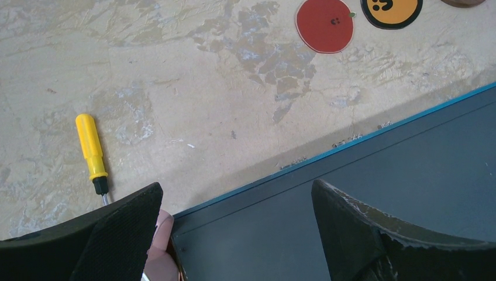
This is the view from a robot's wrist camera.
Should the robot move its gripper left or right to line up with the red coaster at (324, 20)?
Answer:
right
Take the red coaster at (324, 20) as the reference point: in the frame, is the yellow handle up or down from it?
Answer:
down
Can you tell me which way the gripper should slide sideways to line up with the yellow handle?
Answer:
left
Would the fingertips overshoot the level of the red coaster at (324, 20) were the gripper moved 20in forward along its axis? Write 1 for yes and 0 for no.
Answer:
1
